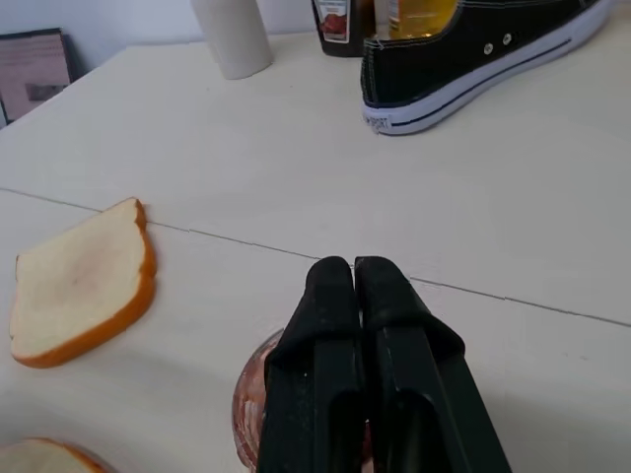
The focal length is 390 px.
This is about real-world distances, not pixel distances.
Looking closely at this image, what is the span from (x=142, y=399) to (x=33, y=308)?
0.430ft

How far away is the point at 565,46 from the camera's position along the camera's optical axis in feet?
1.16

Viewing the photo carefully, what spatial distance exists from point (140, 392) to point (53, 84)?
0.93 meters

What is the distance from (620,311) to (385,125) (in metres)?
0.21

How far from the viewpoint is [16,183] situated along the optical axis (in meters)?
0.47

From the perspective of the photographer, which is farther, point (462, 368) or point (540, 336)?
point (540, 336)

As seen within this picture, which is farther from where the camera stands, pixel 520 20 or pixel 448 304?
pixel 520 20

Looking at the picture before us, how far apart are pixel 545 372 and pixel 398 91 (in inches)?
9.08

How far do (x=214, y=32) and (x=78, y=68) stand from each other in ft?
1.92

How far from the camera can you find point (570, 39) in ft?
1.15

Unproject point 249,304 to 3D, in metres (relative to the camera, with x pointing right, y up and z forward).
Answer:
(-0.040, -0.043, 0.250)

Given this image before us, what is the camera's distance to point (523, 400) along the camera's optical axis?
0.568 ft

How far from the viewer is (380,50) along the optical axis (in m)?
0.30

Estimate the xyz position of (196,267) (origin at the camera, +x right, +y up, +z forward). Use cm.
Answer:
(-8.5, -2.3, 28.6)

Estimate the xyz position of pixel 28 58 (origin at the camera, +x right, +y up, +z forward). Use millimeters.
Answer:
(-661, 416, 885)

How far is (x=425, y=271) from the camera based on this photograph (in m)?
0.23

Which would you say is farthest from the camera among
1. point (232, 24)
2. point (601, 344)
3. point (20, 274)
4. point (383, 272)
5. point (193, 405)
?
point (232, 24)

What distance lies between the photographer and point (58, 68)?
84.5 centimetres

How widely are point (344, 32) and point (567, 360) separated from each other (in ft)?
1.34

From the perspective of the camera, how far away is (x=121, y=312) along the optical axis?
25.8 centimetres

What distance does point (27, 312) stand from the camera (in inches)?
11.02

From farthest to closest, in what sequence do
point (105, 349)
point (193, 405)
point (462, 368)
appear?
point (105, 349) > point (193, 405) > point (462, 368)

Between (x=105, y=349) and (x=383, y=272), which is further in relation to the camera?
(x=105, y=349)
